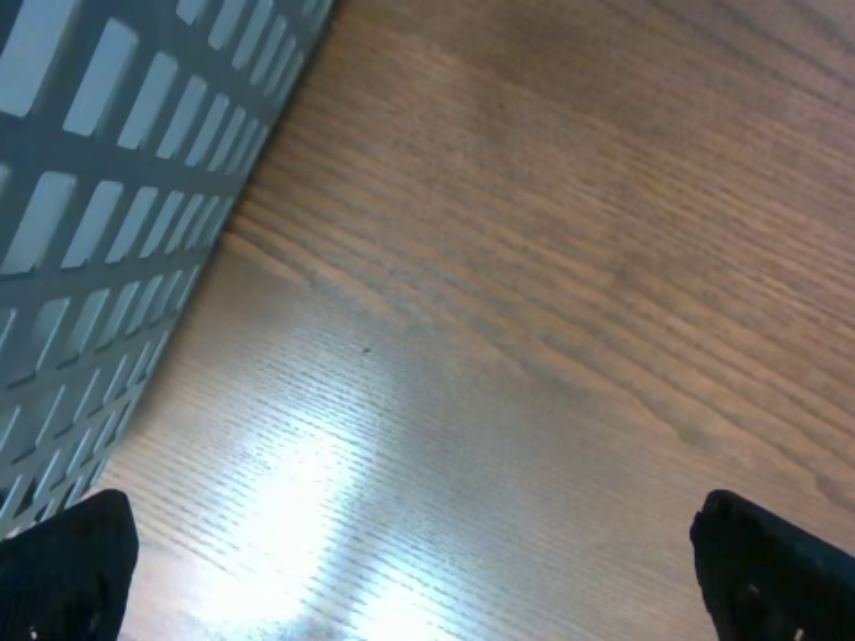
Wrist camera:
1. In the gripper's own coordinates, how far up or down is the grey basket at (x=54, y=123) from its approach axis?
Up: 5.7 cm
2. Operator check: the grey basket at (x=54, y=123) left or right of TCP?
Left
